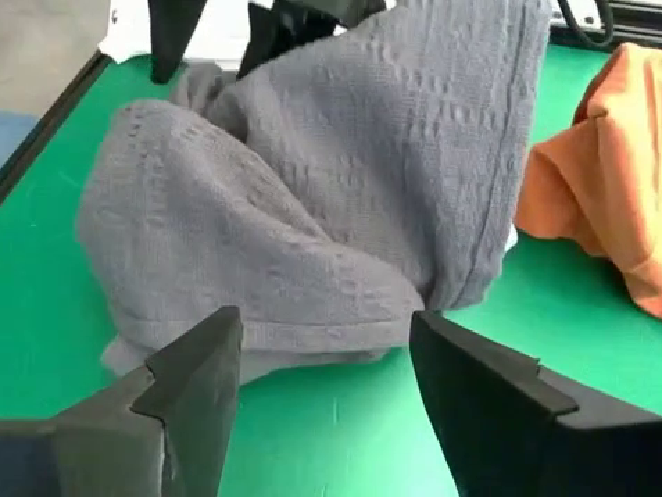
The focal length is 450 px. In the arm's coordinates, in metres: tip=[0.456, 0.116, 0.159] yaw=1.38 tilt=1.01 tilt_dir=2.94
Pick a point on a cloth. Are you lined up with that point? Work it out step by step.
Cloth: at (623, 179)
Where the gripper would land, going straight down: (299, 465)
Error right in the image ≈ 0.177 m
Error up in the image ≈ 0.127 m
Image right, in the arm's axes = (cos(yaw), sin(yaw)) = (cos(1.38), sin(1.38)) = (0.190, 0.982)
Image up, in the arm's axes = (-sin(yaw), cos(yaw)) = (-0.982, 0.190)
Move = error right × image right + error up × image up = 0.177 × (0.190, 0.982) + 0.127 × (-0.982, 0.190) = (-0.091, 0.198) m
Goal = tip + move = (0.456, 0.116) + (-0.091, 0.198) = (0.365, 0.314) m
Distance to move = √((-0.091)² + 0.198²) = 0.218 m
Lined up (within 0.02 m)? 0.218 ≥ 0.02, so no
